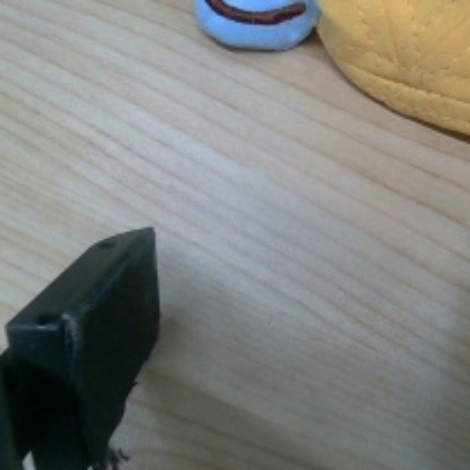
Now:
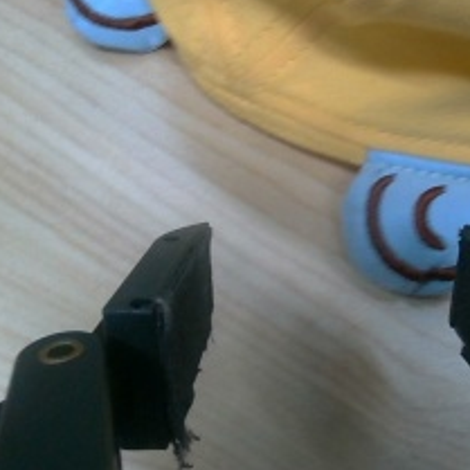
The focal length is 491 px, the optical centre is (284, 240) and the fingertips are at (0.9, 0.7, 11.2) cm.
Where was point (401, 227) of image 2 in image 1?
out of view
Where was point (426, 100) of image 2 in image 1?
out of view
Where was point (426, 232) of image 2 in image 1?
out of view
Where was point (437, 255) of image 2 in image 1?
out of view
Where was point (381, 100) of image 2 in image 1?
out of view
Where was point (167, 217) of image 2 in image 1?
[335, 227]
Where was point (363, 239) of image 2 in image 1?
out of view
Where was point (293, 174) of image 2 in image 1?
out of view
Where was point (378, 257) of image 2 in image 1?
out of view
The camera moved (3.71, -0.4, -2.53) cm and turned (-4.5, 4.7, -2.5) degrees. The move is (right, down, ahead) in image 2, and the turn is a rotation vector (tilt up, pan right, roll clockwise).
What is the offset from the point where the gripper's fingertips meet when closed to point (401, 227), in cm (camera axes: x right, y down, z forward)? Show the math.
In image 1: out of view, so can't triangulate
Depth by eye ≈ 12.6 cm
Right of the camera = (x - centre x) · depth / focal length = (401 - 284) · 12.6 / 491 = 3.0 cm
Down from the camera = (y - centre y) · depth / focal length = (227 - 240) · 12.6 / 491 = -0.3 cm
Offset = (right, down, depth) - fingertips = (3.0, -0.3, 12.6) - (0.9, 0.7, 11.2) = (2.1, -1.0, 1.4) cm
Between the fingers? no
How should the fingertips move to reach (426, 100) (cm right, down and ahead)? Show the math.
In image 1: out of view, so can't triangulate
Depth by eye ≈ 12.5 cm
Right of the camera = (x - centre x) · depth / focal length = (426 - 284) · 12.5 / 491 = 3.6 cm
Down from the camera = (y - centre y) · depth / focal length = (100 - 240) · 12.5 / 491 = -3.6 cm
Offset = (right, down, depth) - fingertips = (3.6, -3.6, 12.5) - (0.9, 0.7, 11.2) = (2.7, -4.3, 1.3) cm
Between the fingers? no
